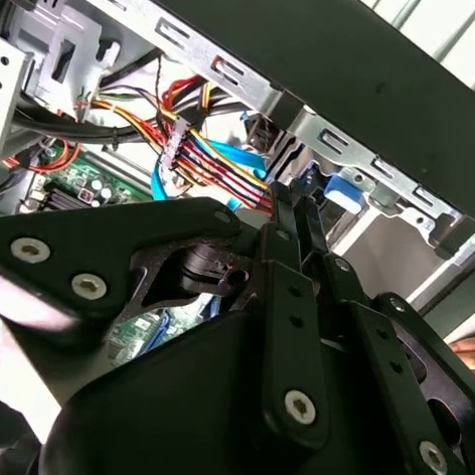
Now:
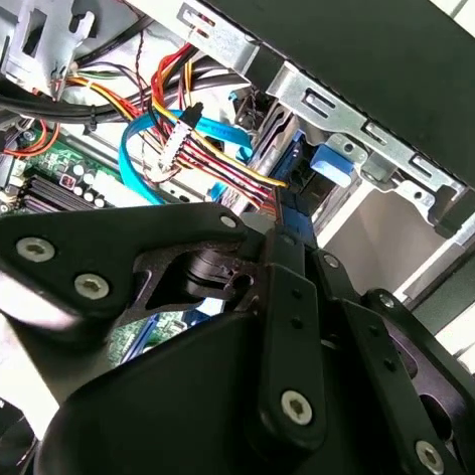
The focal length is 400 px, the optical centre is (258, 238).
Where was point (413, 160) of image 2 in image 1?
[416, 191]
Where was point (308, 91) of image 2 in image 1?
[324, 130]
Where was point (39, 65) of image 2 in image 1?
[67, 90]
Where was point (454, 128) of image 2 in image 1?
[453, 164]
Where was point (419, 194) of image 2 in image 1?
[421, 219]
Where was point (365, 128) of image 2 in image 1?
[374, 163]
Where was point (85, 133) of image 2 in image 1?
[103, 149]
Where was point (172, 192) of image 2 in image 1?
hidden
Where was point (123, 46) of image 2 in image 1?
[141, 70]
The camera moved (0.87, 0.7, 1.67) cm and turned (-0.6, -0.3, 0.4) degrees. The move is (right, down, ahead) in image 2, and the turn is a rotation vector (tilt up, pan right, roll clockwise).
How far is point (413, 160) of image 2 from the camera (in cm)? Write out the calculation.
Match in image 1: (416, 191)
Lens distortion: small
Without the rotation = (416, 191) rotated by (0.6, 0.3, -0.4) degrees = (418, 186)
Parallax in y = 186 - 160 = 26 px
Pixels from centre = 186 - 238 = -52 px
Depth = (focal length * move down - pixels from centre * move ahead) / parallax = (400 * 0.7 - (-52) * 1.67) / 26 = (280 - (-86.84)) / 26 = 366.84 / 26 = 14.1 cm
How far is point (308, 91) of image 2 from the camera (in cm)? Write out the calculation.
Match in image 1: (324, 130)
Lens distortion: small
Without the rotation = (324, 130) rotated by (0.6, 0.3, -0.4) degrees = (326, 125)
Parallax in y = 125 - 91 = 34 px
Pixels from centre = 125 - 238 = -113 px
Depth = (focal length * move down - pixels from centre * move ahead) / parallax = (400 * 0.7 - (-113) * 1.67) / 34 = (280 - (-188.71)) / 34 = 468.71 / 34 = 13.8 cm
